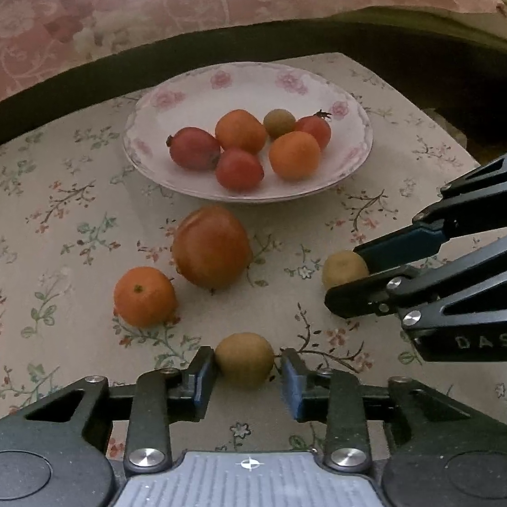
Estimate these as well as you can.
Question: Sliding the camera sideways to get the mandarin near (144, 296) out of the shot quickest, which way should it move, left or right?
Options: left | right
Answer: right

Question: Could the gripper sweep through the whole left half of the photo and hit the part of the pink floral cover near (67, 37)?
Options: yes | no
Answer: yes

